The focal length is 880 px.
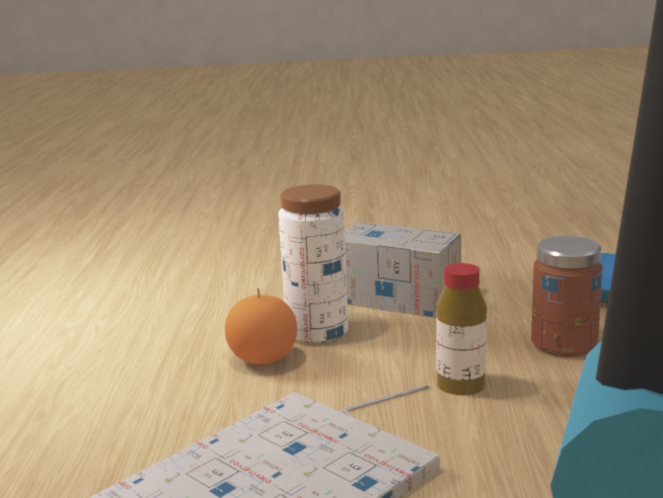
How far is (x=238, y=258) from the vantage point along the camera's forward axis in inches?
45.01

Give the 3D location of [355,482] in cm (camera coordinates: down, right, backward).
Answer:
(16.7, 1.7, -63.4)

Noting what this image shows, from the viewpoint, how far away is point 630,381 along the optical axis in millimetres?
362

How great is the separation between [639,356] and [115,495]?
411 mm

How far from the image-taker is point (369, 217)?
129.0cm

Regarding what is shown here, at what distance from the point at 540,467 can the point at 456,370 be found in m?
0.128

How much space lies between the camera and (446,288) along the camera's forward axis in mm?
761

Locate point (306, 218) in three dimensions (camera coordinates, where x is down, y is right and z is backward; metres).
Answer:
(-0.029, -0.024, -0.839)

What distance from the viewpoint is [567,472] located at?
36.4cm

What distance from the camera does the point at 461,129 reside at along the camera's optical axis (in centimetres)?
186.2

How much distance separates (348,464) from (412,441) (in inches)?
2.87

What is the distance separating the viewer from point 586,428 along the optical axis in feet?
1.164

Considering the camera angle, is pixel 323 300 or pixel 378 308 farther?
pixel 378 308

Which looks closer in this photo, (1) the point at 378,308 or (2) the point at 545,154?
(1) the point at 378,308

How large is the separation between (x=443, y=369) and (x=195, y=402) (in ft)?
0.722

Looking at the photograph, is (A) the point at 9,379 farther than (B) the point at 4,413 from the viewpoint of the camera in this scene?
Yes

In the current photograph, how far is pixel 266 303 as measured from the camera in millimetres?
827
